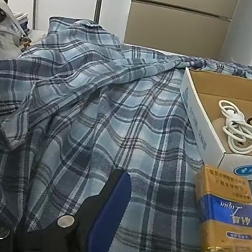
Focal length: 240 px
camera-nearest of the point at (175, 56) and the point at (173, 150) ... the point at (173, 150)
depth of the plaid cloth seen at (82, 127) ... 26.6 cm
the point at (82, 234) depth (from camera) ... 7.6 cm
